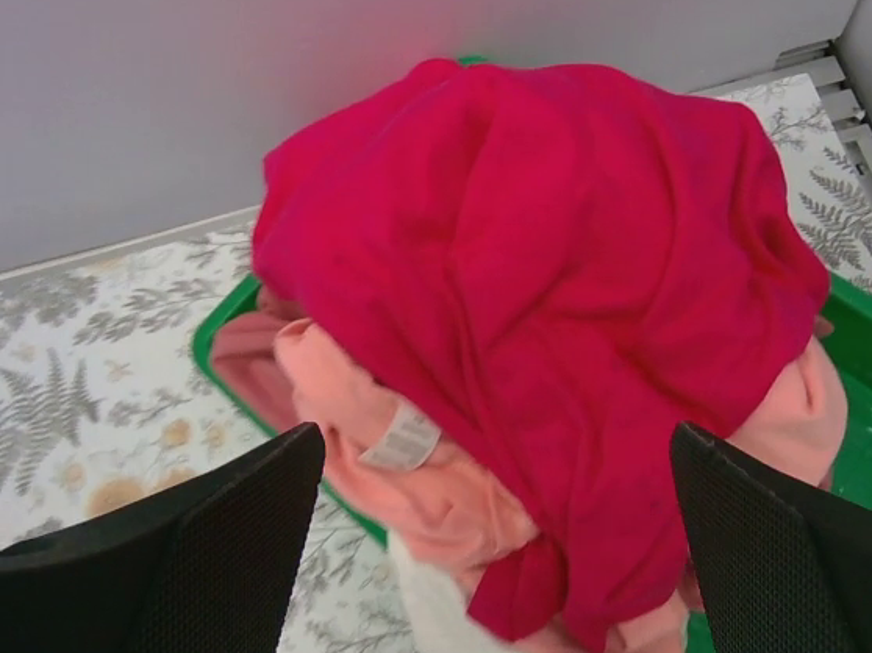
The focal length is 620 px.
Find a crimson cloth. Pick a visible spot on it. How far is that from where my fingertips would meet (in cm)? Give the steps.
Where the fingertips would meet: at (494, 437), depth ≈ 14.9 cm
Crimson cloth: at (557, 253), depth ≈ 25.4 cm
Forward = object depth − fingertip depth = 25.4 − 14.9 = 10.5 cm
Right of the fingertips ≈ 2.5 cm
Down from the fingertips ≈ -6.2 cm
Straight-line distance = √(forward² + right² + down²) = √(10.5² + 2.5² + (-6.2)²) = 12.4 cm
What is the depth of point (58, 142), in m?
0.368
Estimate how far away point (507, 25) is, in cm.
36.2
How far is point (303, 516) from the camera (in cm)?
13.4
